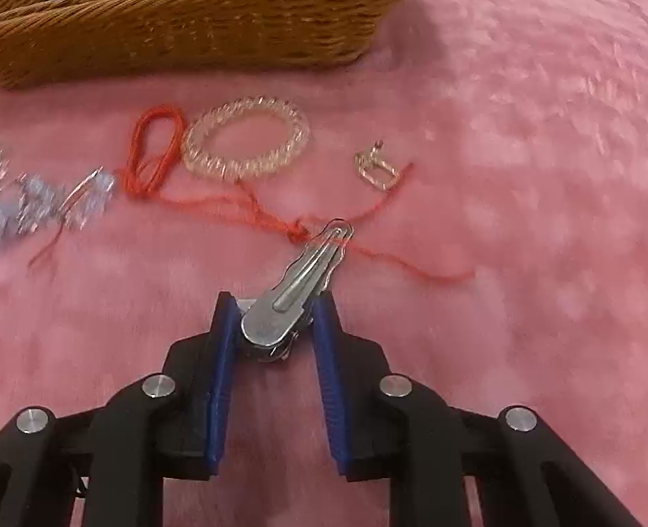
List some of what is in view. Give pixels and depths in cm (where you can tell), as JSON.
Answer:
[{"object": "silver hair clip", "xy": [297, 285], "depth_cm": 12.7}, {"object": "red cord", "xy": [157, 153]}, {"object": "clear coil bracelet", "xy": [248, 140]}, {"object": "small gold clasp", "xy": [375, 167], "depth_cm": 15.9}]

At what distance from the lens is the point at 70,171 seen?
6.16 inches

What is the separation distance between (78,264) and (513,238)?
0.524 ft

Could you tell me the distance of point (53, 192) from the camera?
0.150 metres

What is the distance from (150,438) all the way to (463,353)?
0.092m

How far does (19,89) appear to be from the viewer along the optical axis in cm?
19.0

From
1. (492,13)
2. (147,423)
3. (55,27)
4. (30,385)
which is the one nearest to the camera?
(147,423)

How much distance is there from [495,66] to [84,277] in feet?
0.744

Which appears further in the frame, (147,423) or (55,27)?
(55,27)

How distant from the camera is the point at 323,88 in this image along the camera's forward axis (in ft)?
0.611

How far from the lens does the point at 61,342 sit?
118 millimetres

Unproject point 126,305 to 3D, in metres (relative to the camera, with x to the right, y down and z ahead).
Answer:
(-0.064, 0.015, 0.126)

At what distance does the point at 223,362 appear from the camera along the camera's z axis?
0.091 m

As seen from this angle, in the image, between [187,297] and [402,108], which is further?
[402,108]

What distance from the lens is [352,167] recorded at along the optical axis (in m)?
0.159

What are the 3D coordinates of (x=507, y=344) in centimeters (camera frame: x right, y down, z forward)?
(5.9, 2.7, 12.4)

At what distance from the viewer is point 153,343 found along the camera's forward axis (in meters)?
0.121
